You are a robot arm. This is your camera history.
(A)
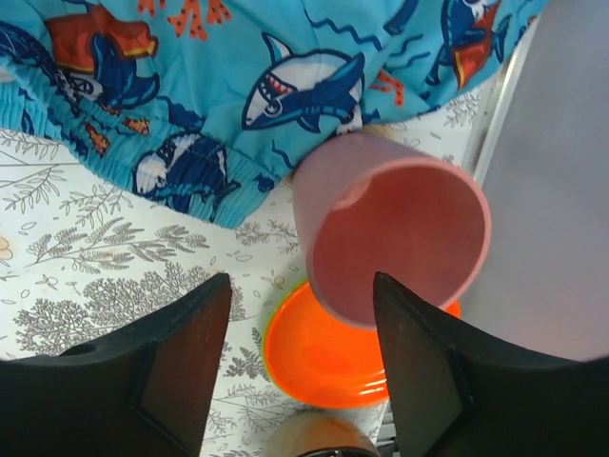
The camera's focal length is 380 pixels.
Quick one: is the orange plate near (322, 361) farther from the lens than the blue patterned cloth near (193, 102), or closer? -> farther
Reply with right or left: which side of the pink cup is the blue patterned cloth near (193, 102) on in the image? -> left
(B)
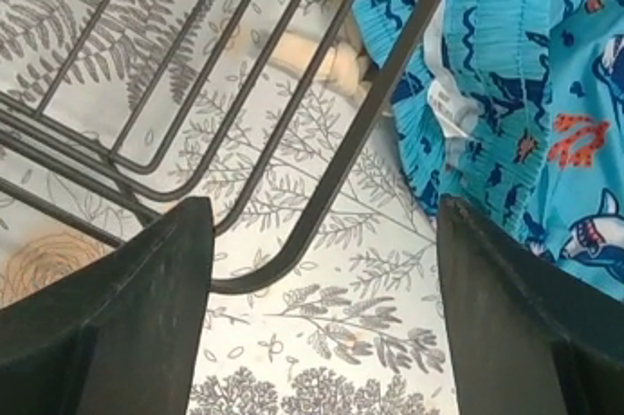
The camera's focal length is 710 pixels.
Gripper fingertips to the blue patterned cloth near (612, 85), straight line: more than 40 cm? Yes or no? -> no
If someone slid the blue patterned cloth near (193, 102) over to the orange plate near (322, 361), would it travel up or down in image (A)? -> down
